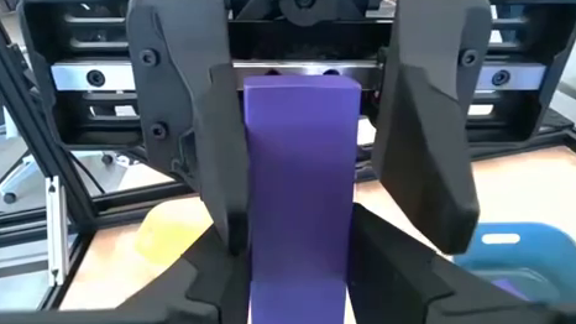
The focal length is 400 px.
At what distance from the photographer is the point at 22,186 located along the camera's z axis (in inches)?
97.56

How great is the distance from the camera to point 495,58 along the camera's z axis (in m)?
0.151

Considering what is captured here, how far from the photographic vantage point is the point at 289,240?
93mm

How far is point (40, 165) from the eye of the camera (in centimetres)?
53.9

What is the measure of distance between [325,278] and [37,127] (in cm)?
54.7

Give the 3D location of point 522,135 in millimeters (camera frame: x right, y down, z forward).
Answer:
(92, -11, 163)

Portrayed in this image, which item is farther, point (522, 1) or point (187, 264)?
point (522, 1)

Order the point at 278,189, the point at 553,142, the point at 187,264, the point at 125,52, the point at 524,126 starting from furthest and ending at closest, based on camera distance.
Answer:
1. the point at 553,142
2. the point at 524,126
3. the point at 125,52
4. the point at 278,189
5. the point at 187,264

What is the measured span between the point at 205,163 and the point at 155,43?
0.051 m

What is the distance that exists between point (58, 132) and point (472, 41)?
0.472 ft

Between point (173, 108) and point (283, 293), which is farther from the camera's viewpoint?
point (173, 108)

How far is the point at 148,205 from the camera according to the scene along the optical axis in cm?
61.3

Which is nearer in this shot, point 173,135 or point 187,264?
point 187,264

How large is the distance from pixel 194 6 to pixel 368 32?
63 mm

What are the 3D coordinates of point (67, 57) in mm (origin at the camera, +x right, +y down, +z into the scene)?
(-77, -37, 134)

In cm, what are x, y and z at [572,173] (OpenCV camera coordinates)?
(36.8, 1.5, 53.7)

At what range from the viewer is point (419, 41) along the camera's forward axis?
11.5 cm

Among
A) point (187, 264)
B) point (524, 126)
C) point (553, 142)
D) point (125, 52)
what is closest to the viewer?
point (187, 264)

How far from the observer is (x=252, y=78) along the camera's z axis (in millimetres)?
94

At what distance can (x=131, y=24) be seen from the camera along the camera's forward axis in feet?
0.377

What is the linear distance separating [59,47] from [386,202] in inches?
18.93

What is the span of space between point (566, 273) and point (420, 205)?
1.225ft

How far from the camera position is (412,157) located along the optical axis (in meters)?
0.100
